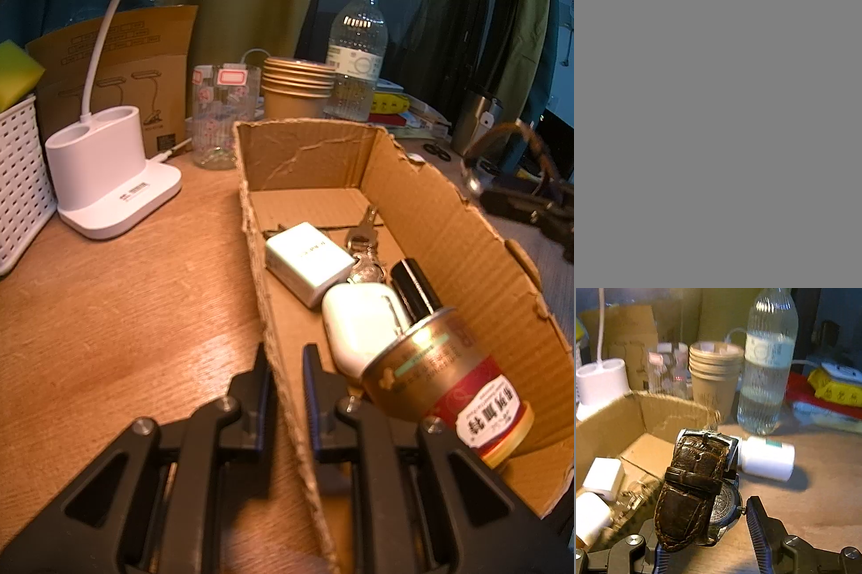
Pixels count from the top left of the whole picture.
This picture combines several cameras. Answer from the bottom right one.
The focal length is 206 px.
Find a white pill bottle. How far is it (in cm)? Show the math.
Location: (765, 458)
Endpoints: (757, 476), (765, 438)
Size in pixels = sqrt((765 - 757)^2 + (476 - 438)^2) = 39 px
Real size: about 4.4 cm
Depth = focal length * real size / size in pixels = 206 * 4.4 / 39 = 23.2 cm
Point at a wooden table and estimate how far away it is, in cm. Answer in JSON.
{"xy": [848, 496], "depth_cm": 21.8}
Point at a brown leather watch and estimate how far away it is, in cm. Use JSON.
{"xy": [694, 486], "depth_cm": 7.2}
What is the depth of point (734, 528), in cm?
18.9
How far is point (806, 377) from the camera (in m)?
0.39
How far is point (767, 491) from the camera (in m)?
0.23
